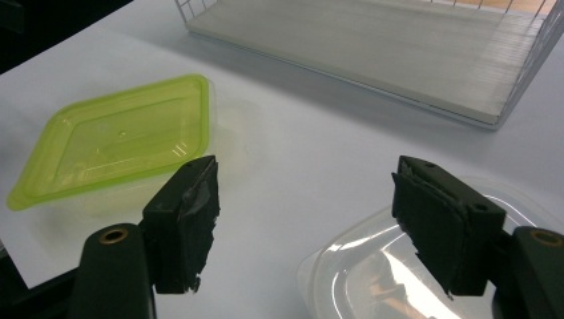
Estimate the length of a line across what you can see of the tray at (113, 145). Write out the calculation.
Real span ≈ 15.3 cm
Opposite edges: (28, 161), (209, 115)
Span in the image = sqrt((209 - 28)^2 + (161 - 115)^2) = 187 px
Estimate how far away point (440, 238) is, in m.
0.075
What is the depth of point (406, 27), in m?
0.315
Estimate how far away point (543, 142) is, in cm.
22.2
